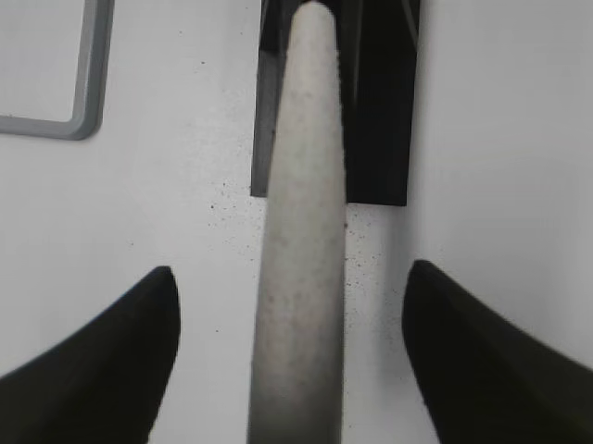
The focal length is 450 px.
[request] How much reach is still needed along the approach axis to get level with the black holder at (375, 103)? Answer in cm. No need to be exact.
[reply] 12 cm
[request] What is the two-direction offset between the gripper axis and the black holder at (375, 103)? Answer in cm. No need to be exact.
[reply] 4 cm right, 3 cm up
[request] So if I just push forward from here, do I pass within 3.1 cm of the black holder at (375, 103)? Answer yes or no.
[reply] no
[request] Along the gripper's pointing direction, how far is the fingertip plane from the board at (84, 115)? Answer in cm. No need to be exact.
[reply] 14 cm
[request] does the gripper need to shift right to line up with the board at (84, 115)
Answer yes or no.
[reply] no
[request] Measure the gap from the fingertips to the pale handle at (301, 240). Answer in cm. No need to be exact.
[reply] 4 cm
